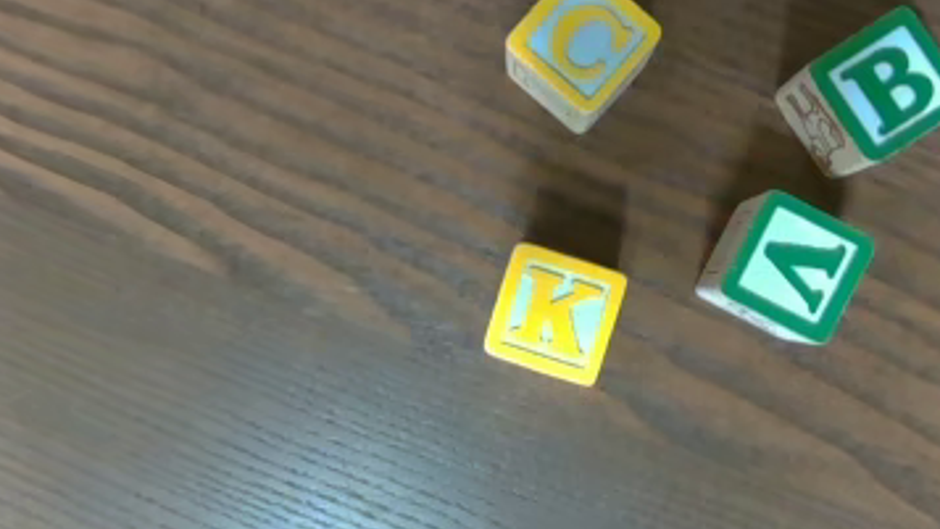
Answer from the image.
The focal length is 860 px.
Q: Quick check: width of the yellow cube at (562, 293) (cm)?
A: approximately 2.9 cm
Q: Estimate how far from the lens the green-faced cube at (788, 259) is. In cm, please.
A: approximately 21.5 cm
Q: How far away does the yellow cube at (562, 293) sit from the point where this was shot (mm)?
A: approximately 218 mm
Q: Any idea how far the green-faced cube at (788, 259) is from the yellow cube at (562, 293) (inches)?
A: approximately 2.3 in
